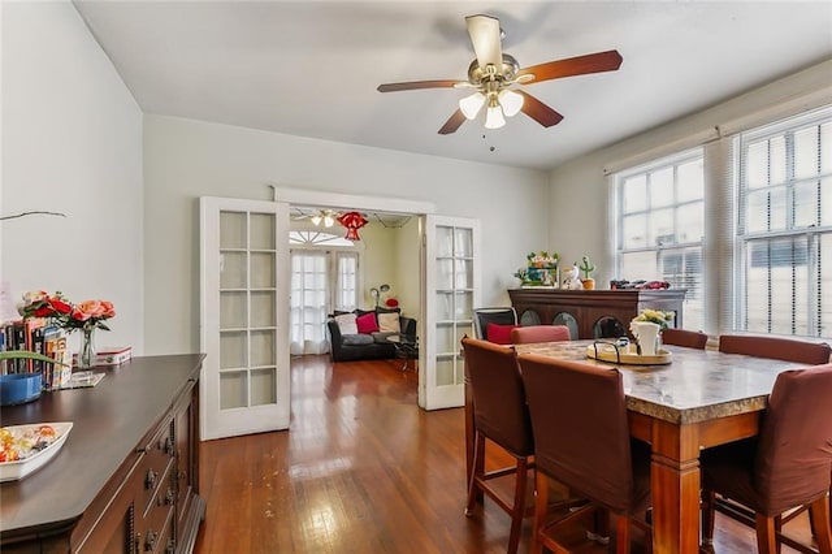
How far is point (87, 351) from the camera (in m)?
1.716
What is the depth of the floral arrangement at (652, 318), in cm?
194.4
